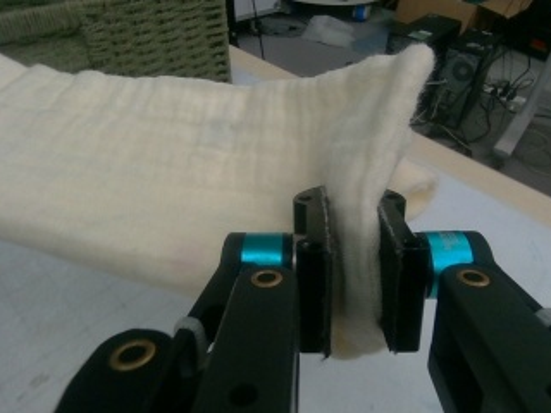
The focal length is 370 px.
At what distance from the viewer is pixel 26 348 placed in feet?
0.756

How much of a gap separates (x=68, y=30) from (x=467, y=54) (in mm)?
1520

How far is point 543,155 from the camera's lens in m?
1.501

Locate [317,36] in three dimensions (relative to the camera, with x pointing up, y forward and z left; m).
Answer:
(1.118, 2.443, -0.281)

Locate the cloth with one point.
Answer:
(159, 172)

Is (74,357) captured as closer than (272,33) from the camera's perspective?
Yes

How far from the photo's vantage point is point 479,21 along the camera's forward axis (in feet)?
7.131

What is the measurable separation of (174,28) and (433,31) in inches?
57.47

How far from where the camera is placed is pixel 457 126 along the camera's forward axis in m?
1.607

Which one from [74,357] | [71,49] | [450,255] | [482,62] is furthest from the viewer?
[482,62]

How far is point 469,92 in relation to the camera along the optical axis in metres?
1.496

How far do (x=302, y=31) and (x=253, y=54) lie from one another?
0.512m

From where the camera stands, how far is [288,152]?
4.20 inches

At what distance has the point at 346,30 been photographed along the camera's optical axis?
2.548m

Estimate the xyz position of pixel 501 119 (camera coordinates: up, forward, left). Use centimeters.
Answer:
(42.2, 171.7, -109.7)

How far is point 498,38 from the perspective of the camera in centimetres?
154.9

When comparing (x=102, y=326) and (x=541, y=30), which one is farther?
(x=541, y=30)

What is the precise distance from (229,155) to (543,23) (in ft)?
9.500
